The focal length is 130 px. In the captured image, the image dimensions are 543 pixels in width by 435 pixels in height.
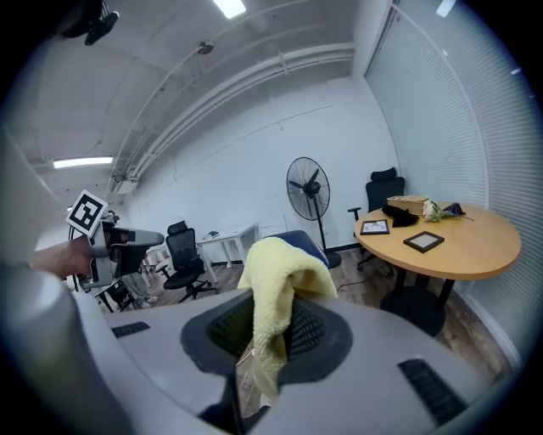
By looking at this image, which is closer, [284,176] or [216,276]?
[284,176]

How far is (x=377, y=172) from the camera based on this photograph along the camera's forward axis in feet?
4.47

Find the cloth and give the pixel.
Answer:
(284, 279)

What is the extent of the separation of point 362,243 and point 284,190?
1.45 m

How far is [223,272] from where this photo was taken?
2.21m

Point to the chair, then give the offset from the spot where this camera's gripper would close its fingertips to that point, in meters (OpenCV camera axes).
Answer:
(310, 247), offset (0.218, 0.098, 0.584)

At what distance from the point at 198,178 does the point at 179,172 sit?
0.66 m

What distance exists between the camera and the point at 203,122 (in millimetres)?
1967

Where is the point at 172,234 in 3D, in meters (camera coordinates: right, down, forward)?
(-1.530, 0.220, 1.683)

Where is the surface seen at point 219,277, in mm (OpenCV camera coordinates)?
(-932, 1002, 2067)

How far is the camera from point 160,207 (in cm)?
276.8

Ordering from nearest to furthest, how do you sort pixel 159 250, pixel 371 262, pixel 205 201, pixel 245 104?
1. pixel 371 262
2. pixel 245 104
3. pixel 205 201
4. pixel 159 250

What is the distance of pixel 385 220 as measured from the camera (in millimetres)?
634

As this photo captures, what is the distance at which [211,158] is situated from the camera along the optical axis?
2063 mm

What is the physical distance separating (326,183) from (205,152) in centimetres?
217.8

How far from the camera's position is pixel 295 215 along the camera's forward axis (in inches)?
74.69

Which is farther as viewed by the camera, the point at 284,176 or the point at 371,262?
the point at 284,176

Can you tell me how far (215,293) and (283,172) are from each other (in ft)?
6.60

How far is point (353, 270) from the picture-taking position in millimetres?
1306
